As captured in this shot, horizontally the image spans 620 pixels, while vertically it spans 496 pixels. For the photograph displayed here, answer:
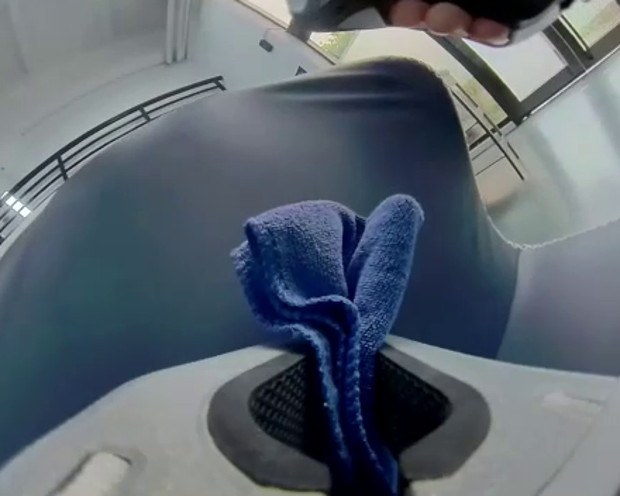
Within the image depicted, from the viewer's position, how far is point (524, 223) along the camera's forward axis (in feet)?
2.16

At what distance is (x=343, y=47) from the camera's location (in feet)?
6.22

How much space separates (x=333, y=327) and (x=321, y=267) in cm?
2.7

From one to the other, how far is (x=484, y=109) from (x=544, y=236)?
1.79 metres

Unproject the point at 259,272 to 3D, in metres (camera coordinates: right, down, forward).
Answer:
(-0.022, 0.011, 0.094)

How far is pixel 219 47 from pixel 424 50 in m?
3.19

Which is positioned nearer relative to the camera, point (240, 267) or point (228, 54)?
point (240, 267)

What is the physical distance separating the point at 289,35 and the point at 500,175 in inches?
115.97

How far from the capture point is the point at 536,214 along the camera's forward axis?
2.020 ft

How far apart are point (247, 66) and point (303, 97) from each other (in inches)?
140.66

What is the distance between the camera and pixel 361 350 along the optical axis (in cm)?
8.9

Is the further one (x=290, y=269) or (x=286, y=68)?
(x=286, y=68)

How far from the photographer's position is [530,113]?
1091 millimetres

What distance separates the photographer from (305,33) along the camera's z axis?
1.97m

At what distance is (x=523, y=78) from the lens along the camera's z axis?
0.96m

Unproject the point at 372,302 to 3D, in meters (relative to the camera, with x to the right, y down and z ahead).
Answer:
(0.027, 0.024, 0.089)

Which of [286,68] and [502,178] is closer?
[502,178]

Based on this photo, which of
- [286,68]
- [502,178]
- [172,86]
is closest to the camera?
[502,178]

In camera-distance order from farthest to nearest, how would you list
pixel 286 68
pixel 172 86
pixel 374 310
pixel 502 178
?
pixel 172 86 → pixel 286 68 → pixel 502 178 → pixel 374 310

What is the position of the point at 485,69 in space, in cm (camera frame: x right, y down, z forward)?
(153.9, -163.4, 113.4)

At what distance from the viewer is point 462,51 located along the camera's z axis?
3.784ft

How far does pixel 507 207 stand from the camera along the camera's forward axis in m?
0.83

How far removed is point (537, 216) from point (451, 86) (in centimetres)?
84.8
